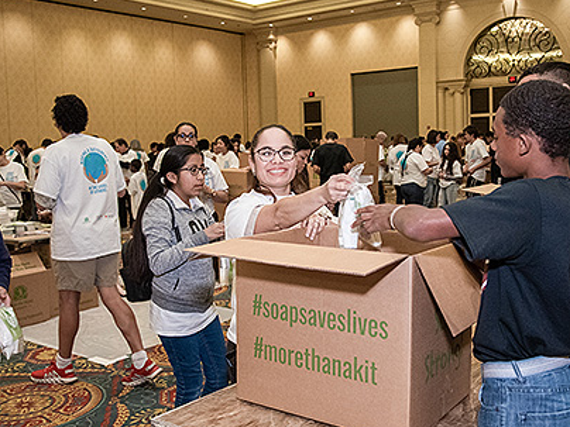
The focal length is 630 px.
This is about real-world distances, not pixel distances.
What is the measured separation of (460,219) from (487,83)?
13939mm

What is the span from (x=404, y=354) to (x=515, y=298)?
0.88 feet

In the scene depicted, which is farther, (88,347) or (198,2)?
(198,2)

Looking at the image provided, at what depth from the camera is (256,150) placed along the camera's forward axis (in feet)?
7.39

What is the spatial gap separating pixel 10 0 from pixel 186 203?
13.0m

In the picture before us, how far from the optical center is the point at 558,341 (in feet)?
4.37

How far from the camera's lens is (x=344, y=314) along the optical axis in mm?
1459

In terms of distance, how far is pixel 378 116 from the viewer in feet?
52.9

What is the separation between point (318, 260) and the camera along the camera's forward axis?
53.8 inches

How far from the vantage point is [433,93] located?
14752 mm

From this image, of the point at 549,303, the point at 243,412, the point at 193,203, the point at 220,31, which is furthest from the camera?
the point at 220,31

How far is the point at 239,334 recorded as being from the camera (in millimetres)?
1694

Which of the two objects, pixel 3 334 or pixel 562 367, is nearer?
pixel 562 367

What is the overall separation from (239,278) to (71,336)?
109 inches

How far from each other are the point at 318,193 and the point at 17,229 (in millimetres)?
4565

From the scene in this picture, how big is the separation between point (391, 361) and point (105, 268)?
3.09 m

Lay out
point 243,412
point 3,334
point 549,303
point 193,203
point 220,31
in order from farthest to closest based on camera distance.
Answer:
point 220,31
point 193,203
point 3,334
point 243,412
point 549,303

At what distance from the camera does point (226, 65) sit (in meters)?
18.2

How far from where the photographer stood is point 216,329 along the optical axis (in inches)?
109

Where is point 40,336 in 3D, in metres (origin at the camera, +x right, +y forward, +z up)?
(-1.93, 5.12, -0.97)

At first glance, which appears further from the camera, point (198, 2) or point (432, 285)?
point (198, 2)

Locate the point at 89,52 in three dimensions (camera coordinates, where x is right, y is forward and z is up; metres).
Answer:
(-4.62, 15.09, 3.81)

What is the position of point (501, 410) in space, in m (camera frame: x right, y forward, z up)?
(0.47, 1.37, -0.43)
